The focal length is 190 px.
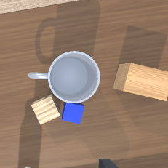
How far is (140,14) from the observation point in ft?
1.370

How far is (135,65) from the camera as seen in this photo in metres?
0.355

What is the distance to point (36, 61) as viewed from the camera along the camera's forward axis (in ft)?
1.288

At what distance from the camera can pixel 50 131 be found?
40.5 centimetres

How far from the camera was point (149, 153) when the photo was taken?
0.438 meters

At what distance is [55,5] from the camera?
1.287 feet

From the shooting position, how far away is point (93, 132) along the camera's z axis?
41.8 centimetres

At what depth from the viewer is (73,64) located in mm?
400
